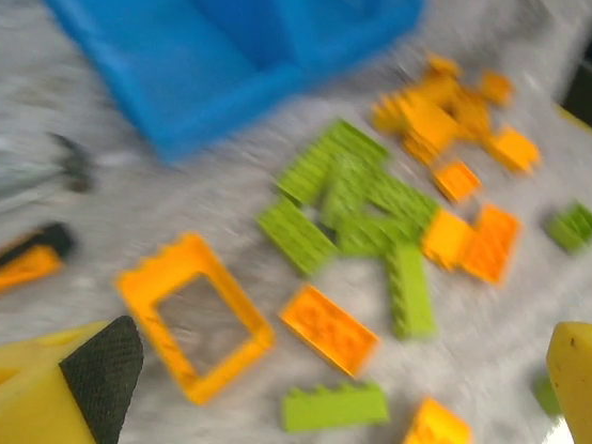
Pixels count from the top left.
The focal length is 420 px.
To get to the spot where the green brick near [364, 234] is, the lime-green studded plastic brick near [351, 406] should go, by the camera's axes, 0.014 m right, 0.097 m up and 0.075 m forward.
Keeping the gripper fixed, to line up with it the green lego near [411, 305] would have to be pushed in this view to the left.
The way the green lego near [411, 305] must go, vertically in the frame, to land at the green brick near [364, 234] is up.
